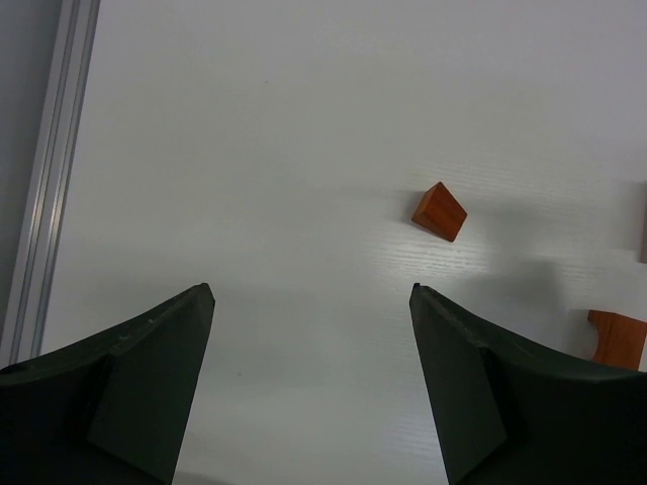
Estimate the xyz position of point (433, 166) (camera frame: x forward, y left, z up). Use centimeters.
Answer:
(34.9, -9.3, 6.8)

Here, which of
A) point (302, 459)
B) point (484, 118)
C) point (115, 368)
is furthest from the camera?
point (484, 118)

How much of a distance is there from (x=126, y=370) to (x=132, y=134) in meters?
0.319

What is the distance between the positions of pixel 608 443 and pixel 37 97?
46.8 cm

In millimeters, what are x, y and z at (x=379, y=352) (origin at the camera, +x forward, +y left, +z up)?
(336, -44, -93)

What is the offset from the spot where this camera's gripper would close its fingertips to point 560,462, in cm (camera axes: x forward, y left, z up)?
(-8.9, -4.2, -1.5)

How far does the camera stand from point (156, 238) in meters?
0.342

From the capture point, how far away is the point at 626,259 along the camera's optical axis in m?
0.345

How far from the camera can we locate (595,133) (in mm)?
353

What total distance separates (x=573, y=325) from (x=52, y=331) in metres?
0.449

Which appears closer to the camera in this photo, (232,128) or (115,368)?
(115,368)

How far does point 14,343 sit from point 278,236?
0.253 meters

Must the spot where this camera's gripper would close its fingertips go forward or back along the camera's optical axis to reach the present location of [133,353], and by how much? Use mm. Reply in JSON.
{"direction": "back", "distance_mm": 62}

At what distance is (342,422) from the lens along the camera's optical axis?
331 millimetres

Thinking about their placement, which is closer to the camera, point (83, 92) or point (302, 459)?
point (302, 459)

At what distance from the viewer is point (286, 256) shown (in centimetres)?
34.2

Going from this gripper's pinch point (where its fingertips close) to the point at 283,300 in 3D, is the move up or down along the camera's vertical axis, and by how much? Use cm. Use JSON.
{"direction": "down", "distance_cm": 3.1}

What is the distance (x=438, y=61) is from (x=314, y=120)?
4.92 inches

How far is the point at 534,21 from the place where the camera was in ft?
1.181

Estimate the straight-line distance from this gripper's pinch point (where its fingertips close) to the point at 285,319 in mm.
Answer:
196

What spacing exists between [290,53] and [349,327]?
0.820ft

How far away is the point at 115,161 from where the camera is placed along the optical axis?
347 millimetres

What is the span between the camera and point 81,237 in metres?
0.341

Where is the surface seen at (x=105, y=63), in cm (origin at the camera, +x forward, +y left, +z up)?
(35.4, 20.0, 16.2)

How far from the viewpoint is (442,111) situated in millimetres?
353

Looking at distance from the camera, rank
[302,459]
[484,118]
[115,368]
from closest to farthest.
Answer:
[115,368] → [302,459] → [484,118]
